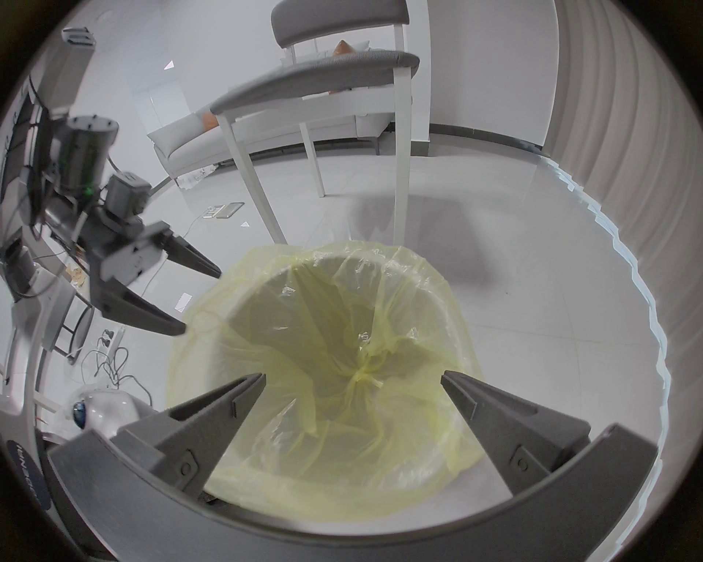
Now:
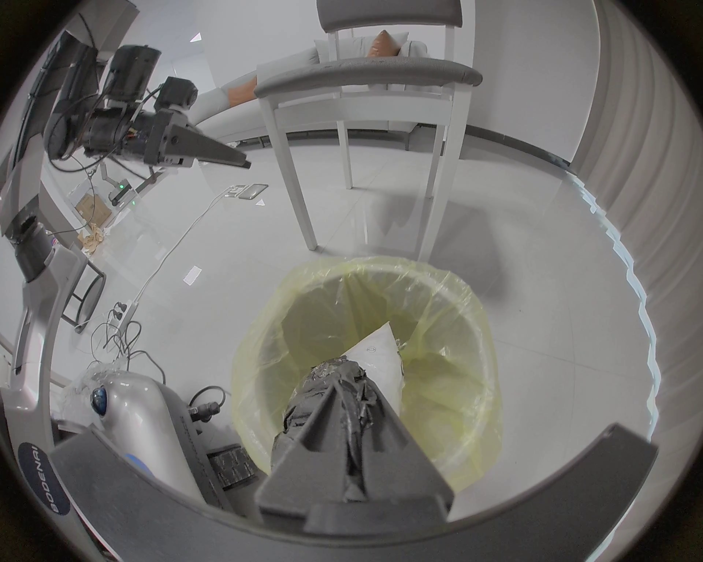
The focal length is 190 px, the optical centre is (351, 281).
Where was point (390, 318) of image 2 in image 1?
[350, 308]
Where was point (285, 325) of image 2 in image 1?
[232, 319]
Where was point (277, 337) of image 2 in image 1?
[226, 332]
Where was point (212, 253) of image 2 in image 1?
[192, 273]
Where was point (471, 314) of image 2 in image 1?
[429, 285]
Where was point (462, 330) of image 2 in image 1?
[424, 306]
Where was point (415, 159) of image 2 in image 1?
[387, 162]
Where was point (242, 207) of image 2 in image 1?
[220, 226]
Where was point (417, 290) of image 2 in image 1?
[367, 270]
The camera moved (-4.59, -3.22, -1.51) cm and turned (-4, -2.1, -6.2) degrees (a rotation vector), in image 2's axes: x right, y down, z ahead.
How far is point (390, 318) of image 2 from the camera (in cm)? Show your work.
Match in image 1: (350, 308)
Lens distortion: small
With the camera's turn undone = (350, 308) rotated by (4, 2.1, 6.2) degrees = (355, 295)
Parallax in x = 355 - 390 = -35 px
Pixels from centre = 355 - 351 = 4 px
Depth = (focal length × move right - pixels from centre × move ahead) / parallax = (190 × (-4.59) - 4 × (-1.51)) / (-35) = (-872.1 - (-6.04)) / (-35) = -866.06 / (-35) = 24.7 cm
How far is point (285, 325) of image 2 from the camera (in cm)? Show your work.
Match in image 1: (232, 319)
Lens distortion: too large to triangulate
Depth ≈ 19.4 cm
